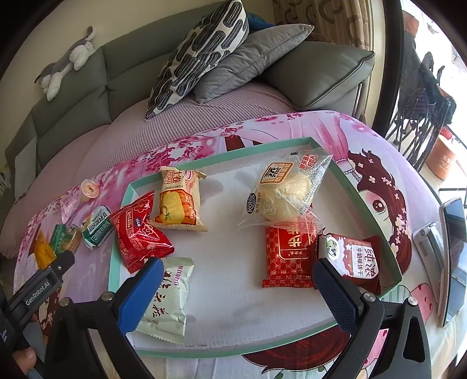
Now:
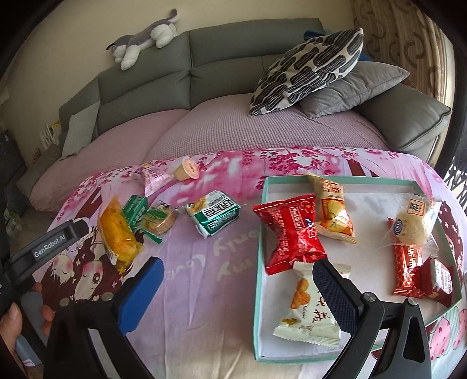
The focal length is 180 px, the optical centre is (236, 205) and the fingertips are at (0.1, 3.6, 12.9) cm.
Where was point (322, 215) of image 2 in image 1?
[159, 210]
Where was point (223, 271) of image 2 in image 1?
[105, 275]
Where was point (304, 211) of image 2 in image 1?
[137, 211]
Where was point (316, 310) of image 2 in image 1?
[154, 305]
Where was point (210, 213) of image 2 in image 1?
[92, 228]
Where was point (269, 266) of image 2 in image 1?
[128, 266]
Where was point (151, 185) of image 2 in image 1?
[65, 213]
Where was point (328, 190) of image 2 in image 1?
[167, 182]
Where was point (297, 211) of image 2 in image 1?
[131, 213]
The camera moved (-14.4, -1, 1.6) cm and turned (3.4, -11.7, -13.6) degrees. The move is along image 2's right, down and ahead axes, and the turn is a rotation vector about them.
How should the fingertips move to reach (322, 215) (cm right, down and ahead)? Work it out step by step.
In image 1: (159, 210)
Lens distortion: too large to triangulate
Depth by eye: about 18.6 cm
Right of the camera: about 9.7 cm
Down from the camera: about 1.1 cm
Offset = (right, down, depth) - fingertips = (9.7, 1.1, 18.6) - (0.1, 3.6, 12.9) = (9.6, -2.5, 5.7) cm
Between the fingers? no
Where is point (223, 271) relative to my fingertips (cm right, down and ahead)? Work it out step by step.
In image 1: (105, 275)
Lens distortion: too large to triangulate
Depth by eye: about 19.9 cm
Right of the camera: about -1.5 cm
Down from the camera: about 7.7 cm
Offset = (right, down, depth) - fingertips = (-1.5, 7.7, 19.9) - (0.1, 3.6, 12.9) = (-1.6, 4.1, 7.0) cm
Between the fingers? no
